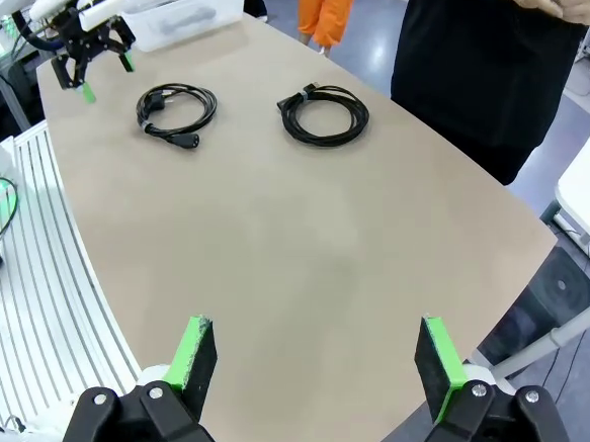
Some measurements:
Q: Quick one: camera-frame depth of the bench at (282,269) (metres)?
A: 0.45
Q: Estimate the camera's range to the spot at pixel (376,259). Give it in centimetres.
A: 46
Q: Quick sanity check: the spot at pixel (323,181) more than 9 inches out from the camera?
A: yes
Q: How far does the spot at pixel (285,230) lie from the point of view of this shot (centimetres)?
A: 49
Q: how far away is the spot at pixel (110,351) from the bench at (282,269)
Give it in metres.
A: 0.33
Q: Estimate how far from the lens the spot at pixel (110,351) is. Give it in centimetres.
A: 52
